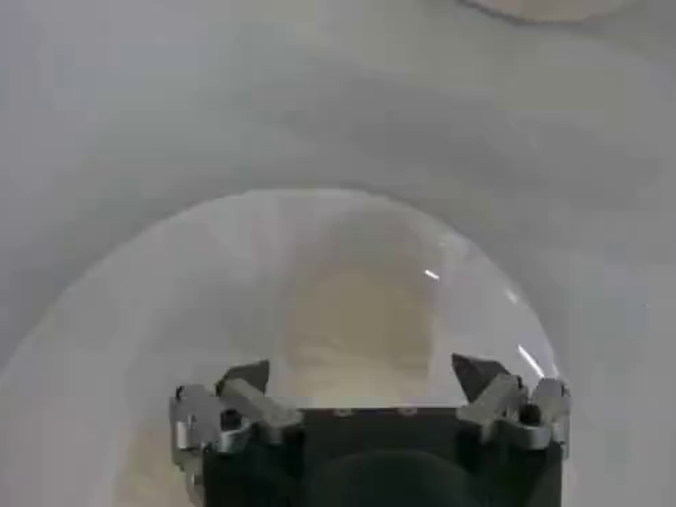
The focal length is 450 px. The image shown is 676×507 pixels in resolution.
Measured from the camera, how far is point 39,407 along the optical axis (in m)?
0.205

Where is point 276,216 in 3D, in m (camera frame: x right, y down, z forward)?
(-0.031, -0.018, 0.223)

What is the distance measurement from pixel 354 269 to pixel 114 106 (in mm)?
147

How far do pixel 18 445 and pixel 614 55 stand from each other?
41.0 centimetres

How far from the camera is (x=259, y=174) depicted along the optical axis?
0.243 meters

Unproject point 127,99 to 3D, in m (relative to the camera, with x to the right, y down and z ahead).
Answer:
(-0.107, -0.078, 0.228)

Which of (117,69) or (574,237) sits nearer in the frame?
(117,69)

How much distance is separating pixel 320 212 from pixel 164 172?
0.083 m

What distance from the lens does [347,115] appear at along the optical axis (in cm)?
25.4

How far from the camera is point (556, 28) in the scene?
28.8 centimetres

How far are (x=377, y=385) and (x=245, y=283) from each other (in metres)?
0.093

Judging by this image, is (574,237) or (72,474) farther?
(574,237)

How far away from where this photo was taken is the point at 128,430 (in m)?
0.221

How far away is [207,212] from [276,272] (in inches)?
1.81

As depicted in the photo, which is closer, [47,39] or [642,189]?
[47,39]

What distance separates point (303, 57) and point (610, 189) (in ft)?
0.713

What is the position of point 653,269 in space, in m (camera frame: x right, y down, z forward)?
(0.218, 0.011, 0.305)

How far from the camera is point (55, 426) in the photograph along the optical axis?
20.9 cm

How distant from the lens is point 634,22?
302 mm

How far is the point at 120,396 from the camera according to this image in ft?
0.718

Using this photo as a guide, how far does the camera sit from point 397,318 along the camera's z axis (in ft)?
0.822
